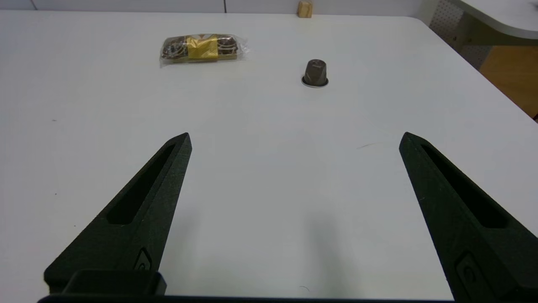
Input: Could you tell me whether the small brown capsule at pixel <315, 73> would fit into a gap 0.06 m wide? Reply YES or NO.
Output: YES
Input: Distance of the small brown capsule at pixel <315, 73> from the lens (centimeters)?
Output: 34.3 cm
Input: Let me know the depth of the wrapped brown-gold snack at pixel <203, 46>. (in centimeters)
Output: 38.2 cm
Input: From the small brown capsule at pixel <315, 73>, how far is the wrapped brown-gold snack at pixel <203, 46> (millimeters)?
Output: 164 mm
